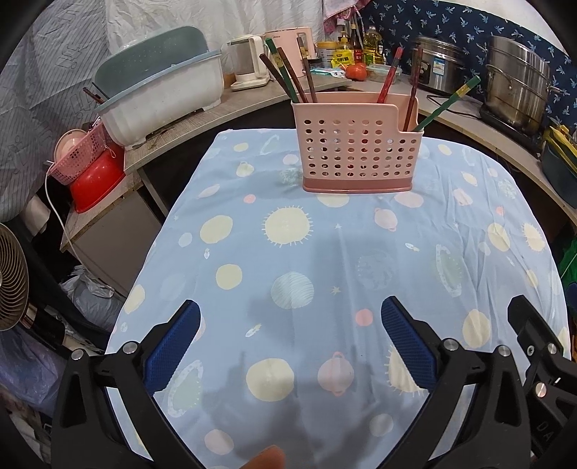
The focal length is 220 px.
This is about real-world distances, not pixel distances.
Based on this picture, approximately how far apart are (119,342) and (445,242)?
1.518 ft

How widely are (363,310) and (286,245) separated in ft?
0.419

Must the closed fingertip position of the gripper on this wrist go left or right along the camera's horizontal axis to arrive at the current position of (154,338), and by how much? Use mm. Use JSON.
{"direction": "left", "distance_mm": 49}

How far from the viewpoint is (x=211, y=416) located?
0.156 metres

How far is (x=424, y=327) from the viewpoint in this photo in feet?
0.232

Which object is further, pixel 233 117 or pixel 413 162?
pixel 233 117

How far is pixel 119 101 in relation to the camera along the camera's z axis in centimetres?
37.3

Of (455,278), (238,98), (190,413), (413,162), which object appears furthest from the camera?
(238,98)

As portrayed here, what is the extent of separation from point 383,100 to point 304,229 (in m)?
0.226

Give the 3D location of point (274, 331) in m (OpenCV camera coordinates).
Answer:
(-0.015, 0.102, 0.218)

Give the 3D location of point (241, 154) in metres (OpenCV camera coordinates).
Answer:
(-0.102, -0.170, 0.444)

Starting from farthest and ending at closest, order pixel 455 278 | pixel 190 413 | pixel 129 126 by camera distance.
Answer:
pixel 129 126
pixel 455 278
pixel 190 413

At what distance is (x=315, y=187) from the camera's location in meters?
0.350

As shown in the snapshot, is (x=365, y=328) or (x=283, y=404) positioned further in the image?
(x=365, y=328)

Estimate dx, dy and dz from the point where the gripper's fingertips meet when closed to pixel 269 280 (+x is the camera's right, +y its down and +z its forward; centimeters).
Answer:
(-2.2, 2.0, 12.8)

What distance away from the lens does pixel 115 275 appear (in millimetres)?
607

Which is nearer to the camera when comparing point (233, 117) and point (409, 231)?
point (409, 231)

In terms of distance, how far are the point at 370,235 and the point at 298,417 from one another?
0.232 m

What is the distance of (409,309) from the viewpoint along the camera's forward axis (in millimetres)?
209

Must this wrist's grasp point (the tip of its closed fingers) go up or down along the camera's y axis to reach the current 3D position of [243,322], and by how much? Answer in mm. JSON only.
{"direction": "down", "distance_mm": 62}

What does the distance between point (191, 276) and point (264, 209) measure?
0.146 metres

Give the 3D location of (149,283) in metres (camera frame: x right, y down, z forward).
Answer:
(-0.200, 0.071, 0.267)

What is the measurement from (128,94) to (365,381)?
2.404ft

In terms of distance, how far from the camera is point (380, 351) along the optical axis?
0.187m

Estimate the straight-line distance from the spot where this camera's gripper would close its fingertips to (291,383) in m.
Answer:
0.119

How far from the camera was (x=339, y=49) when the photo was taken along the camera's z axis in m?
0.758

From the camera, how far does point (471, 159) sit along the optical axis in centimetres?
34.8
